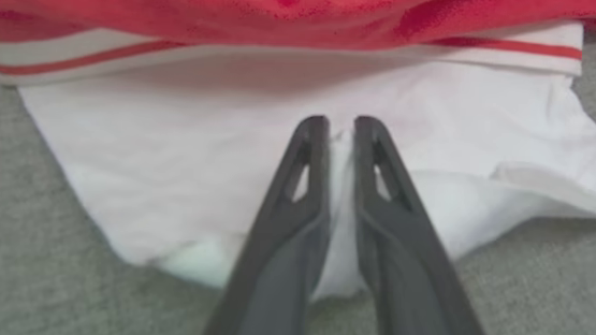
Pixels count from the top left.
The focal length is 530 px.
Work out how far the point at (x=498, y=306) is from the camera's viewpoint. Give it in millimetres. about 126 mm
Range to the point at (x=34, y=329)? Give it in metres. about 0.112 m
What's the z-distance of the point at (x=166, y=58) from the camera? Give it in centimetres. about 13.7 cm
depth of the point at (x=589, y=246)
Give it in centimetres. about 13.6 cm
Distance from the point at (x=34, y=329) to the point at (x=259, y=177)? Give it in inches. about 2.1 in
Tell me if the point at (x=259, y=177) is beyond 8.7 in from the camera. no
